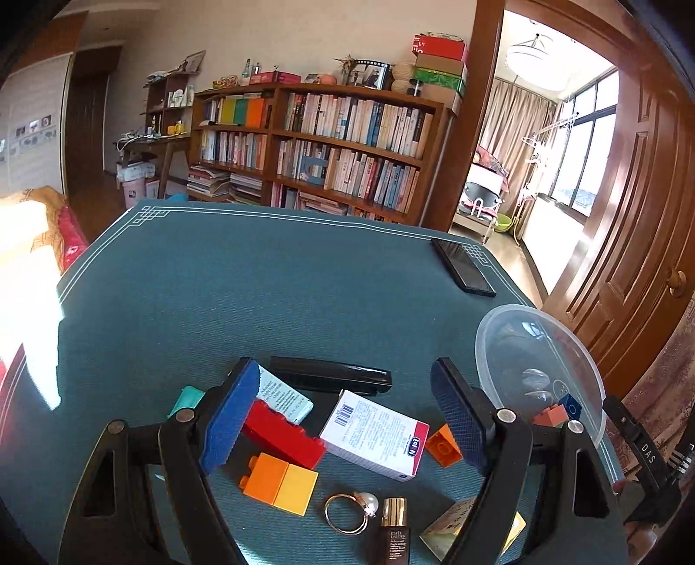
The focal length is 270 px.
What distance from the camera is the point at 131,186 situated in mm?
1849

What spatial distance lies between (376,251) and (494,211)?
291.7 cm

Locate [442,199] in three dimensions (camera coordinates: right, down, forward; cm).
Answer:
(47.8, -43.8, 117.1)

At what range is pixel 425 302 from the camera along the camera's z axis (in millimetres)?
347

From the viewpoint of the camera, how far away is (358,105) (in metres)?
0.986

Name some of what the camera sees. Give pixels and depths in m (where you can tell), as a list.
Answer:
- brown serum bottle (393,534)
- pale teal tube box (282,398): 0.182 m
- red brick (282,434): 0.154 m
- pearl ring (352,512)
- orange-and-yellow brick (280,483): 0.127 m
- black stapler (329,376): 0.203 m

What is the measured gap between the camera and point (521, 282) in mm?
2461

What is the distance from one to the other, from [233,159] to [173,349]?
160.4cm

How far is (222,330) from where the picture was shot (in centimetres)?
24.4

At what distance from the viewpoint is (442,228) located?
48.69 inches

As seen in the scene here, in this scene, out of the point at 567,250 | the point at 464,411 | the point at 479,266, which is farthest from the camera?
the point at 567,250

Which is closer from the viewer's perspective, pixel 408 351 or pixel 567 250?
pixel 408 351

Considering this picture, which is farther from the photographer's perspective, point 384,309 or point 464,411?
point 384,309

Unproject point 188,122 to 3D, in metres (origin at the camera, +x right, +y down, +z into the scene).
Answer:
(-1.300, -1.408, 1.636)

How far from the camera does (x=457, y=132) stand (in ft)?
3.188

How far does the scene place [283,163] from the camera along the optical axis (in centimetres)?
128.8

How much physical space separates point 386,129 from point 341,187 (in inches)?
13.79

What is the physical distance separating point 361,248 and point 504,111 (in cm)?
498.0
